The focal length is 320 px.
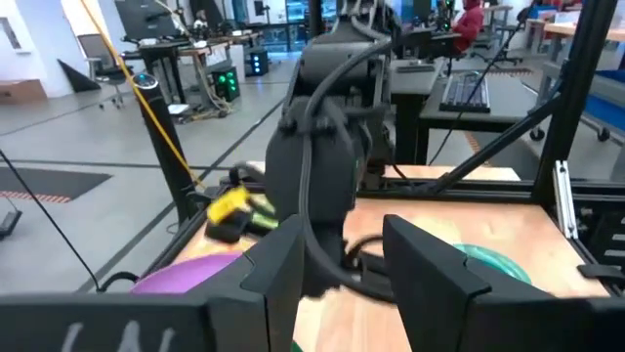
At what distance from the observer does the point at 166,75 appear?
4.779 metres

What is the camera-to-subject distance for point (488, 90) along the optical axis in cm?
126.9

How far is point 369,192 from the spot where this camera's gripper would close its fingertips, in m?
0.657

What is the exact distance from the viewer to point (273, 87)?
19.963 feet

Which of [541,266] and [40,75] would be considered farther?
[40,75]

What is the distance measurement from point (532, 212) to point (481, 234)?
0.490 feet

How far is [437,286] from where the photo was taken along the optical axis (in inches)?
2.67

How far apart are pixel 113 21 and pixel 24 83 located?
1.978 m

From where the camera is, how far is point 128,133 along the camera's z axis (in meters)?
4.201

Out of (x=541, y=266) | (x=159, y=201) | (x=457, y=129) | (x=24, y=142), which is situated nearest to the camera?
(x=541, y=266)

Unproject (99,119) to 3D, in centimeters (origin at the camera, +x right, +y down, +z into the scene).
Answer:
(-337.7, -93.5, 489.4)

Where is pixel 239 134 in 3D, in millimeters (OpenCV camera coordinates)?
(-954, -570, 3992)

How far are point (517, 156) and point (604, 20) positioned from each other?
2590 mm

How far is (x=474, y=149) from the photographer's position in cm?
298.9

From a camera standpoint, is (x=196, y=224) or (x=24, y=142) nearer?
(x=196, y=224)

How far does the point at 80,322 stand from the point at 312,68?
25.1 centimetres

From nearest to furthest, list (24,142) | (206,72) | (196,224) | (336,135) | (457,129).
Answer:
(336,135)
(196,224)
(457,129)
(24,142)
(206,72)

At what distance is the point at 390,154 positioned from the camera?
0.689 meters

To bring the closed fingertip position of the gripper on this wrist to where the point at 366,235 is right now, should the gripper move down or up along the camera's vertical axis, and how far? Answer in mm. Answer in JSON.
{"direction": "down", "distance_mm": 92}

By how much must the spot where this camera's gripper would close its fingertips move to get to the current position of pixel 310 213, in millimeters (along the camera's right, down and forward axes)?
(-14, 3, 93)

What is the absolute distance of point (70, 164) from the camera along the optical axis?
3421 mm

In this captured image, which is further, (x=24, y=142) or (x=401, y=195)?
(x=24, y=142)

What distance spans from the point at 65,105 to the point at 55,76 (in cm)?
61.7

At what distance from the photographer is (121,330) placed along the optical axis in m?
0.035

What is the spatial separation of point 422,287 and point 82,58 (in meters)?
7.562

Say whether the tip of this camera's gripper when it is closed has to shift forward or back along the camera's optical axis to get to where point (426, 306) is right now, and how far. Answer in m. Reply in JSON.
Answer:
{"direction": "back", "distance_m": 0.036}

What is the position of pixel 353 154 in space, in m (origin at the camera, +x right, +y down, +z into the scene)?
(0.023, -0.016, 0.197)
